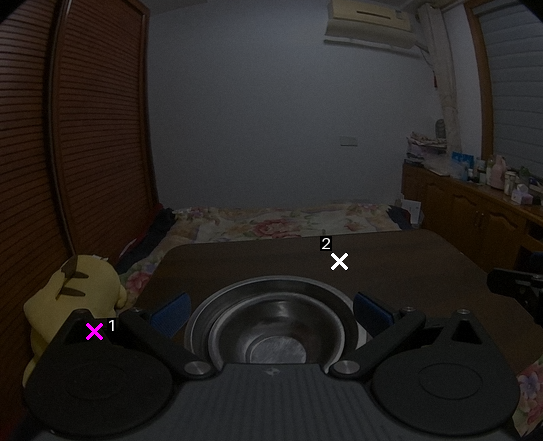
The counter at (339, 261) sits 477 mm from the camera.
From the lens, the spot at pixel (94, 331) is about 67 mm away.
